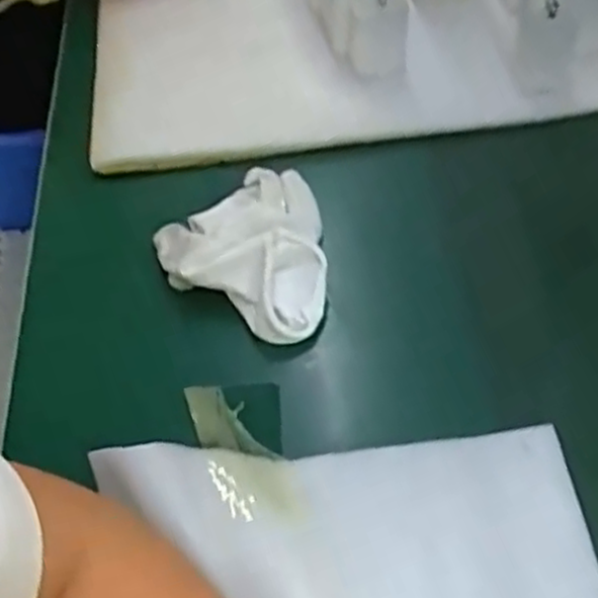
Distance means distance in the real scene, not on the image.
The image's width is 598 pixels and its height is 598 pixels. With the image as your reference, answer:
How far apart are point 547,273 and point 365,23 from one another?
0.756ft

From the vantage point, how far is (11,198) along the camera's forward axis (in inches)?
29.82

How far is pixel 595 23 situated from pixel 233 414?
375 mm

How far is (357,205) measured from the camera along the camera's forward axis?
1.755ft

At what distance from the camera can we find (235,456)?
0.392 m

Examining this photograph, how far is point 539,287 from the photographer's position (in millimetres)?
496

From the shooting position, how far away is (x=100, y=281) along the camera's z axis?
0.521 m

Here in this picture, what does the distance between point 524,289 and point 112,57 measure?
35.3cm

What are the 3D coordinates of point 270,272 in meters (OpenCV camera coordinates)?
(-0.016, -0.015, 0.460)

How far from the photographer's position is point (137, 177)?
0.556m

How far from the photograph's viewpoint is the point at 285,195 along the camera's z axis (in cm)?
52.3

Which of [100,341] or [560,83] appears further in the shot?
[560,83]

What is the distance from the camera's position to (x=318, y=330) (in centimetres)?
46.6

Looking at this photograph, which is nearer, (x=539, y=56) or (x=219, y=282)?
(x=219, y=282)

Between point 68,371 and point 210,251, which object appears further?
point 68,371

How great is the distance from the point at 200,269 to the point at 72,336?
114 mm

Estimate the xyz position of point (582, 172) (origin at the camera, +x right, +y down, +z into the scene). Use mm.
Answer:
(178, -79, 506)

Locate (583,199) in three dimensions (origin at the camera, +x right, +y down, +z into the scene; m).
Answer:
(0.176, -0.061, 0.498)

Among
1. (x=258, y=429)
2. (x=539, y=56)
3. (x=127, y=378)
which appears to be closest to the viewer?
(x=258, y=429)

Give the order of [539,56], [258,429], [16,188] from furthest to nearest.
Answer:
1. [16,188]
2. [539,56]
3. [258,429]

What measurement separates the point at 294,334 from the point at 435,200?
5.62 inches

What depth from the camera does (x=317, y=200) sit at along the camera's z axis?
540 mm

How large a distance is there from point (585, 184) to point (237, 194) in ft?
0.712
